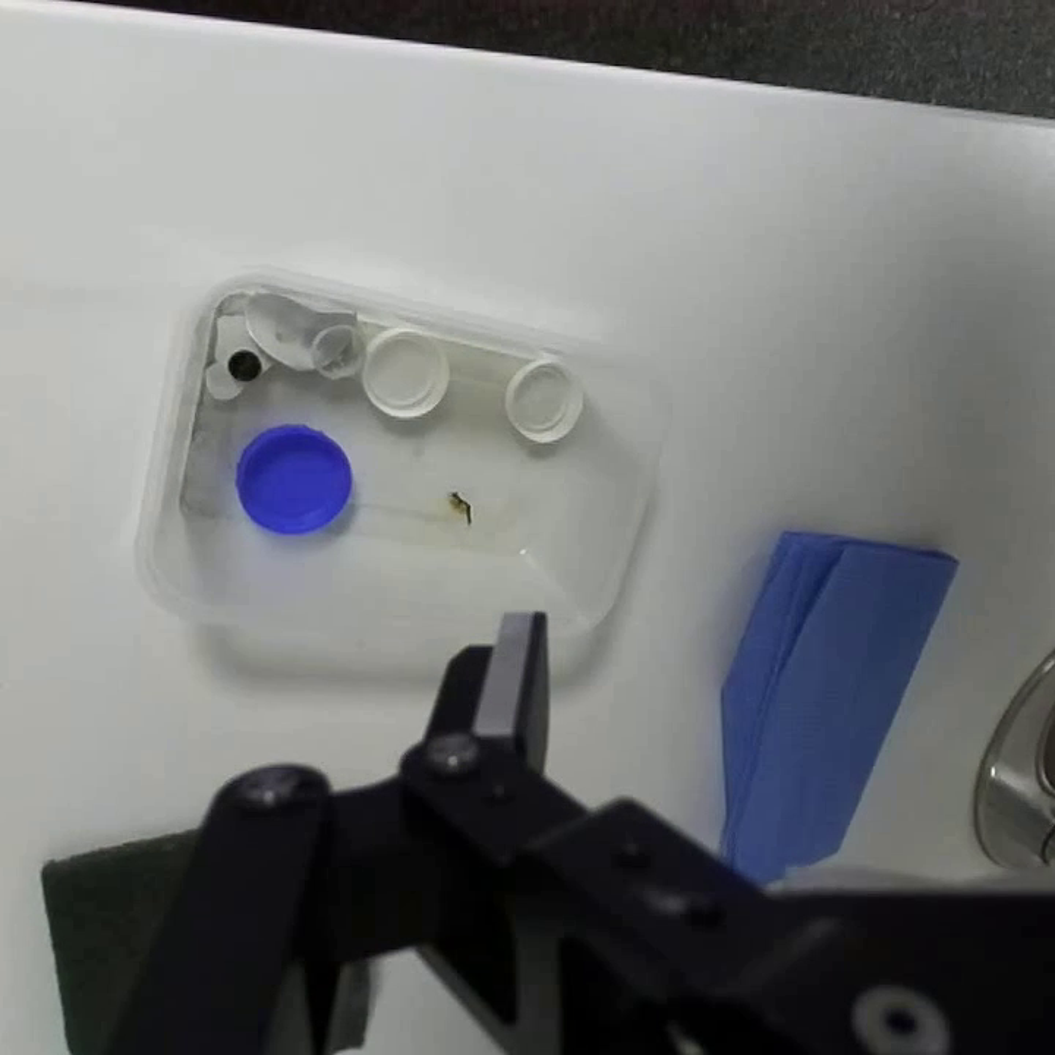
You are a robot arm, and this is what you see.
Prompt: I'm about to grab the cap. How wide is it?
Response: Just about 4.0 centimetres.

Prompt: Is the folded blue cloth nearer the camera than the cap, or is it the reverse?
Response: The cap is nearer.

Prompt: What is the depth value of the dark fleck?
Response: 42.4 centimetres from the camera.

